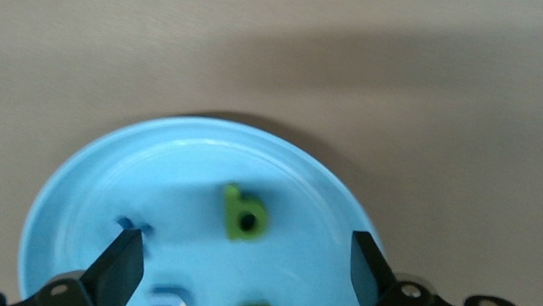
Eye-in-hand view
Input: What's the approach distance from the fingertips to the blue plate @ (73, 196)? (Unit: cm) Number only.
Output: 3.5
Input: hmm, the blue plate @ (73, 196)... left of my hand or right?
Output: left
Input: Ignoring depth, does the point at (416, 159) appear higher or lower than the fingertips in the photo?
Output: higher
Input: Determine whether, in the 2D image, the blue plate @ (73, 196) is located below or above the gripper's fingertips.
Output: above
